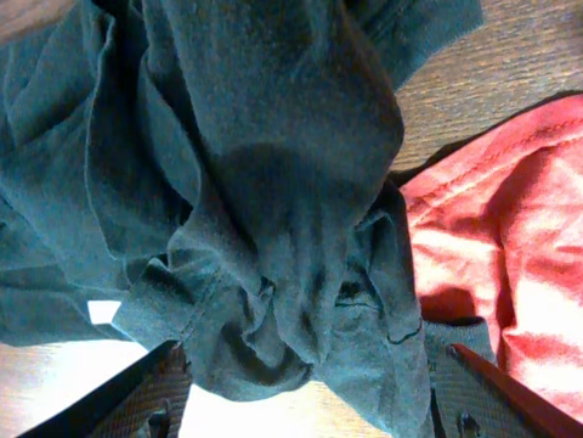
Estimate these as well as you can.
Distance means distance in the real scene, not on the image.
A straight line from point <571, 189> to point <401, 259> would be 6.2 centimetres long.
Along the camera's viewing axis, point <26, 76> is 20.6 centimetres out.
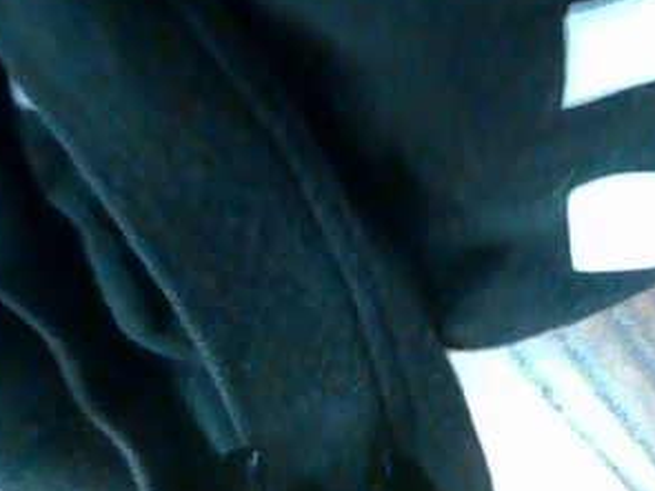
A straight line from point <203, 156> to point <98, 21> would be 1.8 centimetres long.
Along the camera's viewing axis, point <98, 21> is 7.3 centimetres out.
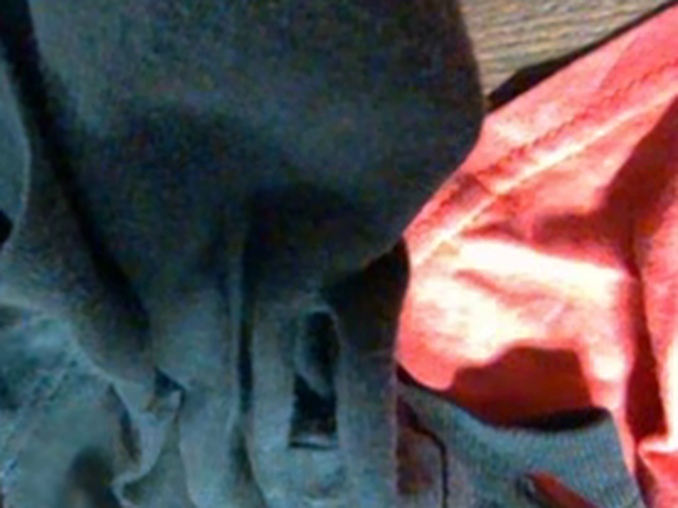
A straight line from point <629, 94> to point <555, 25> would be 1.8 centimetres long.
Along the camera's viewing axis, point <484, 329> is 16.2 centimetres out.
